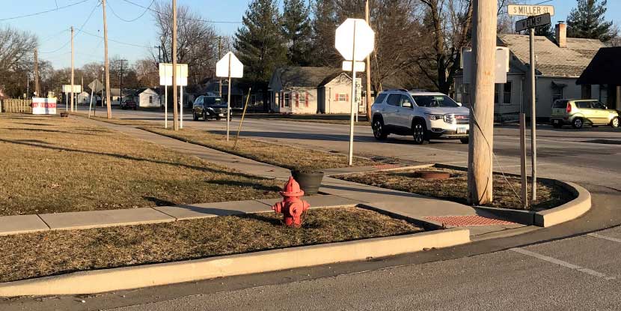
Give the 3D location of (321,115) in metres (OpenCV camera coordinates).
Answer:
(1.07, -3.93, 60.78)

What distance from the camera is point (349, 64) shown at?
46.8 feet

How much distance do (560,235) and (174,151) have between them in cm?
1197

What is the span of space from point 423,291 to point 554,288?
1.19 m

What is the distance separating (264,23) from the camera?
7312cm

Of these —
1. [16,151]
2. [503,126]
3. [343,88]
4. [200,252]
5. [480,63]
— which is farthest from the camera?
[343,88]

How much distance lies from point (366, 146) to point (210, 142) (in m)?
5.30

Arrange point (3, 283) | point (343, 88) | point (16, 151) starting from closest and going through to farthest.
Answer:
1. point (3, 283)
2. point (16, 151)
3. point (343, 88)

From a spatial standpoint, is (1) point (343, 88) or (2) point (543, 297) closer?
(2) point (543, 297)

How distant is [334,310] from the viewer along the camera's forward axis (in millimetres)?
4930

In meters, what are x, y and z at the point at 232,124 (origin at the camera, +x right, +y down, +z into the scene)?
(-4.84, -1.94, 38.00)

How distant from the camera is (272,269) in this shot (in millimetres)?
6152

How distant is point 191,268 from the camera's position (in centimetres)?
579

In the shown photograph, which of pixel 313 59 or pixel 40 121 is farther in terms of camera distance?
pixel 313 59

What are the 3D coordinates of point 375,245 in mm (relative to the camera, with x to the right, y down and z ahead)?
(709, 983, 6723)

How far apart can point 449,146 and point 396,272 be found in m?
14.9

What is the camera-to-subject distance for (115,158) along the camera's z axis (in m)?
14.7

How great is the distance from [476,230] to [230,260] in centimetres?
348

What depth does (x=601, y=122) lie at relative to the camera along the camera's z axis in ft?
109

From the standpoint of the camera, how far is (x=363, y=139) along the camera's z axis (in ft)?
79.4

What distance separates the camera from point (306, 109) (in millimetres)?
66375

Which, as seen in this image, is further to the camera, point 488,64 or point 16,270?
point 488,64

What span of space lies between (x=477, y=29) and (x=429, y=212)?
2786 mm
